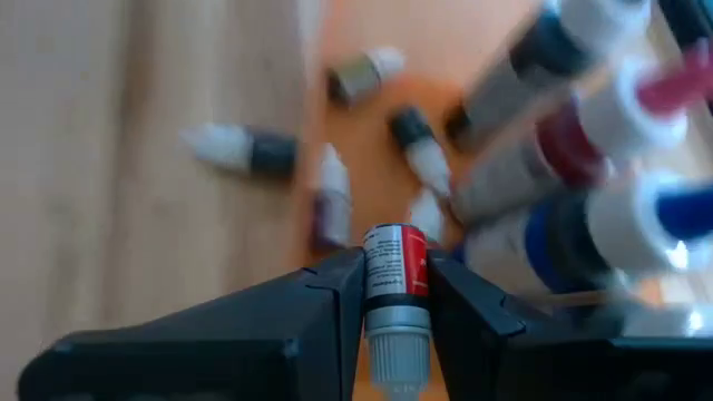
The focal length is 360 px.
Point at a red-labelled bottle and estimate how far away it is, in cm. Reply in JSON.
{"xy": [392, 262], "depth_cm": 9.4}
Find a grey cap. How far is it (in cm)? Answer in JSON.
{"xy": [392, 333], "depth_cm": 8.7}
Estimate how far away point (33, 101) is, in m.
0.152
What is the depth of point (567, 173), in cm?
12.8
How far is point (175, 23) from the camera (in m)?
0.183
